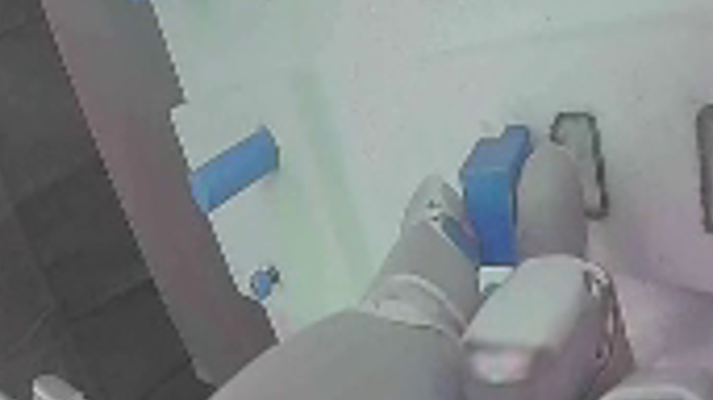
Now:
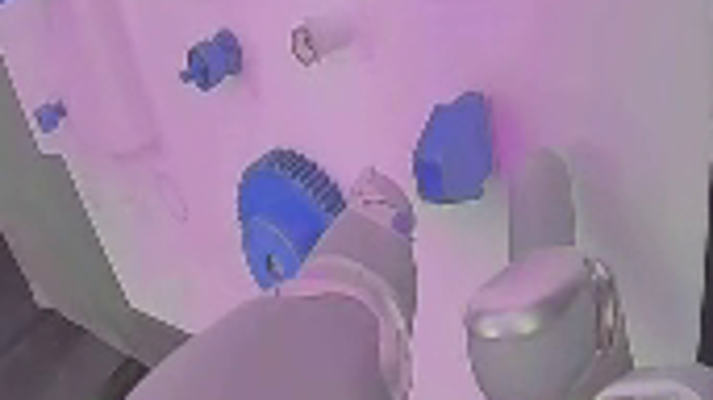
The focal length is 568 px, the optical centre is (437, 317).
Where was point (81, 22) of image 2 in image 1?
[313, 218]
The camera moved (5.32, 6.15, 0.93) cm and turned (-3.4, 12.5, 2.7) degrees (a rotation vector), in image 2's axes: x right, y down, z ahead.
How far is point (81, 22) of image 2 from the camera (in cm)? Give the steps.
In image 1: (313, 218)
Lens distortion: too large to triangulate
Depth ≈ 21.4 cm
